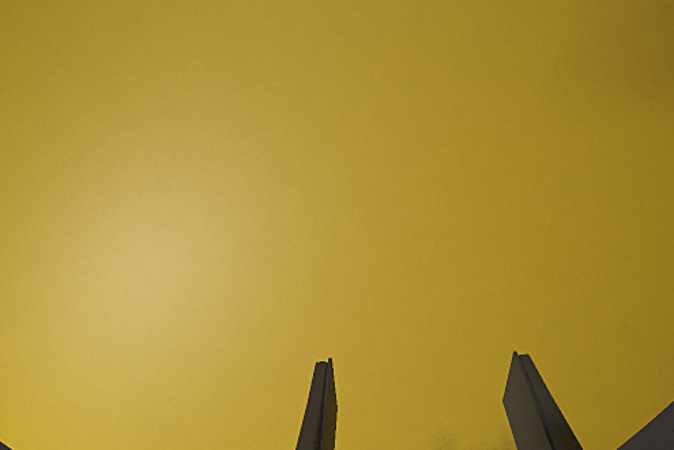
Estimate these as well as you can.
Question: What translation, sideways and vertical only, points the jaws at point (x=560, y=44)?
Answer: Slide 7.1 cm right and 7.9 cm up.

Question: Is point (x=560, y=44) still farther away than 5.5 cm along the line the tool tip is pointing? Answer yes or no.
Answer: Yes.

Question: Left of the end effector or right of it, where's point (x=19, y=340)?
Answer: That's left.

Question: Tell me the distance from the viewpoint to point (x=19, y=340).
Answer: It's about 23.7 cm away.

